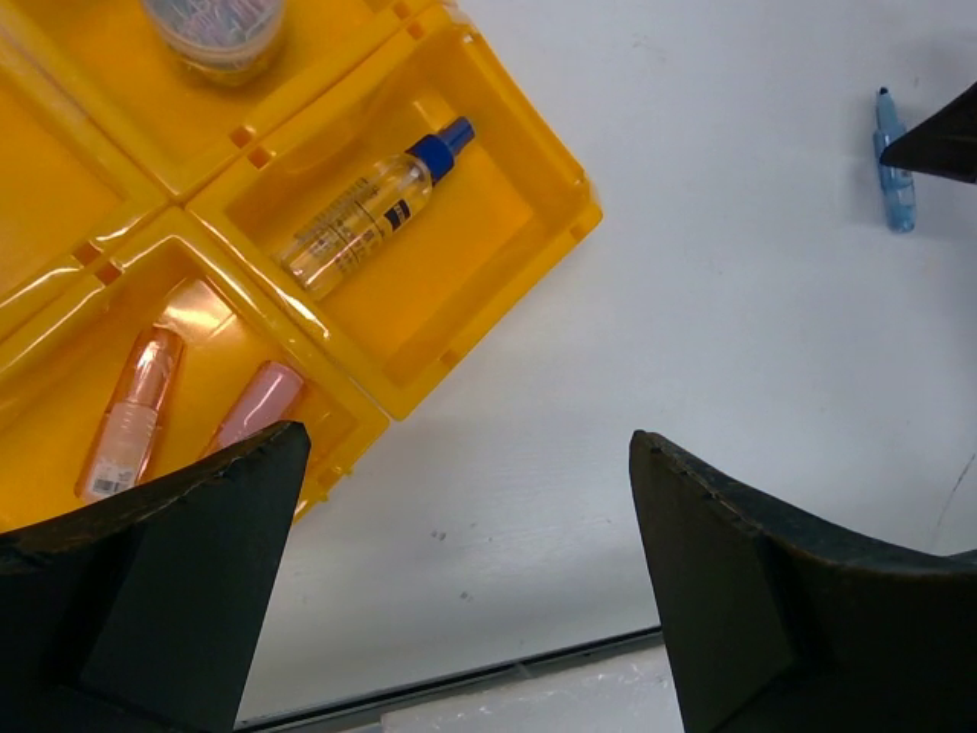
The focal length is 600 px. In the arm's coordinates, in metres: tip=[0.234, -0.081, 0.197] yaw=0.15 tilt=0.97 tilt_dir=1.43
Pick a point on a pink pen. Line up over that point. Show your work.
Pink pen: at (272, 390)
Where the gripper would land: (374, 417)
Error right in the image ≈ -0.038 m
Error up in the image ≈ 0.011 m
Image right, in the arm's axes = (cos(yaw), sin(yaw)) = (cos(0.15), sin(0.15)) = (0.989, 0.149)
Image up, in the arm's axes = (-sin(yaw), cos(yaw)) = (-0.149, 0.989)
Move = error right · image right + error up · image up = -0.038 · (0.989, 0.149) + 0.011 · (-0.149, 0.989) = (-0.039, 0.005) m
Target = tip + move = (0.234, -0.081) + (-0.039, 0.005) = (0.195, -0.076) m
Length of the move = √((-0.039)² + 0.005²) = 0.039 m
Lined up to begin with (within 0.02 m)? 0.039 ≥ 0.02, so no
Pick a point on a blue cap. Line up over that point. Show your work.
Blue cap: at (438, 148)
Where the gripper would land: (374, 417)
Error right in the image ≈ 0.040 m
Error up in the image ≈ 0.136 m
Image right, in the arm's axes = (cos(yaw), sin(yaw)) = (cos(0.15), sin(0.15)) = (0.989, 0.149)
Image up, in the arm's axes = (-sin(yaw), cos(yaw)) = (-0.149, 0.989)
Move = error right · image right + error up · image up = 0.040 · (0.989, 0.149) + 0.136 · (-0.149, 0.989) = (0.019, 0.140) m
Target = tip + move = (0.234, -0.081) + (0.019, 0.140) = (0.253, 0.059) m
Length of the move = √(0.019² + 0.140²) = 0.141 m
Lined up to begin with (within 0.02 m)? 0.141 ≥ 0.02, so no
